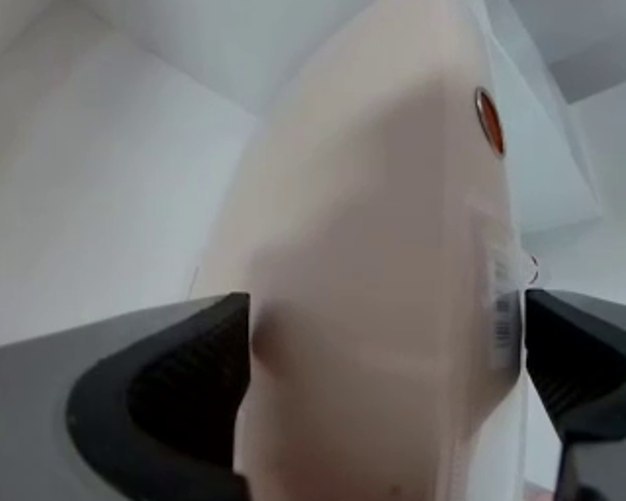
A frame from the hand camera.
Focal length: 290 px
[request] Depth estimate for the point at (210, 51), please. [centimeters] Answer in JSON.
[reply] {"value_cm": 21.2}
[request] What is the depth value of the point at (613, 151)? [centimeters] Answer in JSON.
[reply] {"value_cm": 38.5}
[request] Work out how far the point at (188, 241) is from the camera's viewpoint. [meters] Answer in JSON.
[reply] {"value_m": 0.239}
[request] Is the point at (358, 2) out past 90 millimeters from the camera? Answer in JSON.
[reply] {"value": true}
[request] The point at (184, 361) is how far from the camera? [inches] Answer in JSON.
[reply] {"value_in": 3.3}
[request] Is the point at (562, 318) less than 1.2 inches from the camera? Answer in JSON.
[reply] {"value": false}
